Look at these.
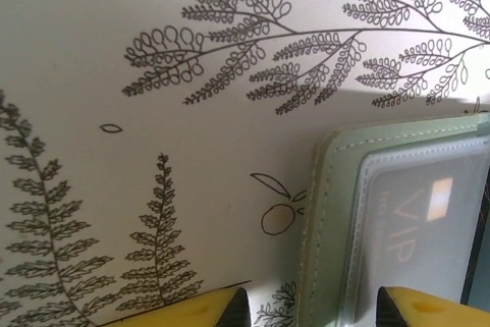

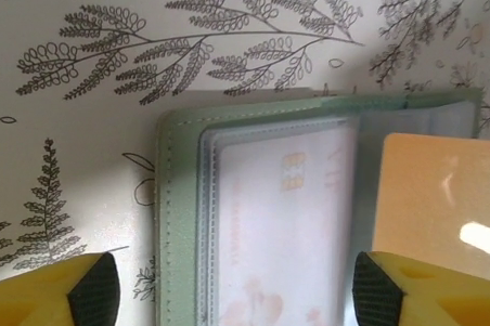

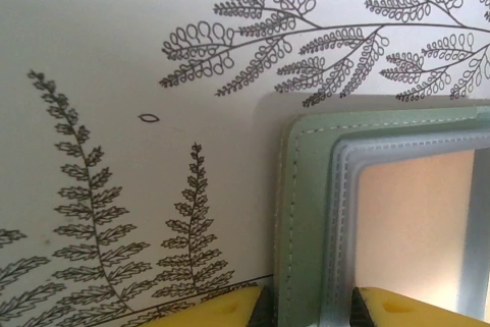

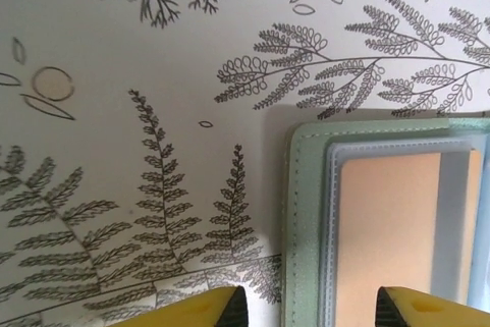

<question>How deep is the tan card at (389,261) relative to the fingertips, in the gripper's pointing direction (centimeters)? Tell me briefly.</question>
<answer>About 3.0 centimetres, forward only.</answer>
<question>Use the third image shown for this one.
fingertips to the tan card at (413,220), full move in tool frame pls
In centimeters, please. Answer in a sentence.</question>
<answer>Move the gripper 2.6 centimetres to the right, 1.3 centimetres up and 1.6 centimetres forward.</answer>
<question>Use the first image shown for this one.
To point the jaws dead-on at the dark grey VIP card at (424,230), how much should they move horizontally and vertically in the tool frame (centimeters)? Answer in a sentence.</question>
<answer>Move 2.9 centimetres to the right and 1.1 centimetres up to align with the dark grey VIP card at (424,230).</answer>
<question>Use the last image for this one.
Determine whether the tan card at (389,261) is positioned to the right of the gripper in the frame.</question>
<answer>Yes.</answer>
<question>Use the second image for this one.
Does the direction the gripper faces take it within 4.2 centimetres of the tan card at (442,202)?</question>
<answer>No.</answer>
